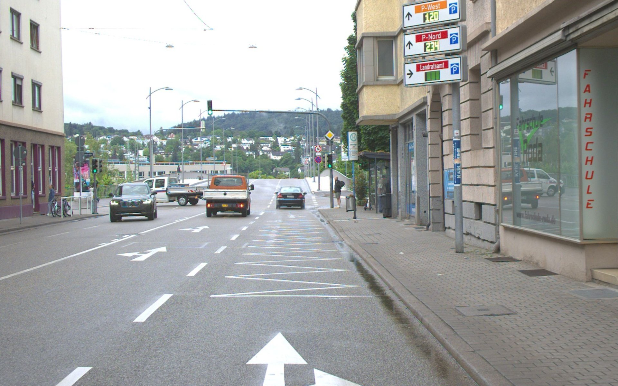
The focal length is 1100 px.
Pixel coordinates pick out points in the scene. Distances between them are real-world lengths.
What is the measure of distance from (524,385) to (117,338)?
15.4ft

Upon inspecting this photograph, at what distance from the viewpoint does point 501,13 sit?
20724 mm

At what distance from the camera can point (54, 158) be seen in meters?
58.6

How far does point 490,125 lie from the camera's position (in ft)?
76.2

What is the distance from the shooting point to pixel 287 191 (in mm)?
64396

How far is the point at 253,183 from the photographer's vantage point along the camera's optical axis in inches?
2051

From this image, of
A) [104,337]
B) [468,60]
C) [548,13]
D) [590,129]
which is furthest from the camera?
[468,60]

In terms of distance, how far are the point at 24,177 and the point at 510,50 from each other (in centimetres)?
3728

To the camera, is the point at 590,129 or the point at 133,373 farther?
the point at 590,129

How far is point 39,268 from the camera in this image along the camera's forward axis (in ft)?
68.5

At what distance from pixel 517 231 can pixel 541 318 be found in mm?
7749

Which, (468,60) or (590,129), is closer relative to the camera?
(590,129)

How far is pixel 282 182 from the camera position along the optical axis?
6459 centimetres

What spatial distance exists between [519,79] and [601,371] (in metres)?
10.5

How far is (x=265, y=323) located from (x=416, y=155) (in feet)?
85.7

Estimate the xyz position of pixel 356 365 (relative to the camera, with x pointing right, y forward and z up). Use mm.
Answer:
(438, 9793, -1560)

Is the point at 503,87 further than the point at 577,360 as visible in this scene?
Yes

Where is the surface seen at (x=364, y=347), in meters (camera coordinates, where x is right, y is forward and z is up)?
(0.56, 10.79, -1.54)

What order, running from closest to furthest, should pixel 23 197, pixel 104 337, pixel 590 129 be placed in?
1. pixel 104 337
2. pixel 590 129
3. pixel 23 197

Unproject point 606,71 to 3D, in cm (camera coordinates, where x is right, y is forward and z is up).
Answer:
(393, 1446, 153)

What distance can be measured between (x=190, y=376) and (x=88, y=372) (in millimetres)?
905

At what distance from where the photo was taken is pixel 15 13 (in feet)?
168

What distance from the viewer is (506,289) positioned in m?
15.4
